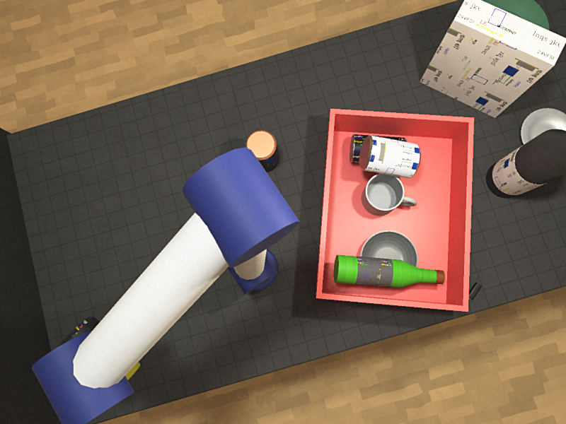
Work out how far the plug near [474, 291] is from the camera's viewpoint. (in centimetres) Just the number.
=> 105.2
Work out how far the can near [390, 157] is from the camera's viewpoint. (in centimetres) Just the number.
=> 96.7
Work out how far the bottle near [382, 272] is from the camera's viewpoint. (in centimetres) Just the number.
=> 99.2
Work out how far the spot at [124, 179] is from the camera's viewpoint. (in centimetres) Just the number.
=> 114.4
Work out how far the spot at [494, 10] is from the camera's viewpoint. (in centimetres) Just the number.
=> 87.0
Work out how far the spot at [395, 171] is from the camera's viewpoint. (in centimetres) Just the number.
=> 98.5
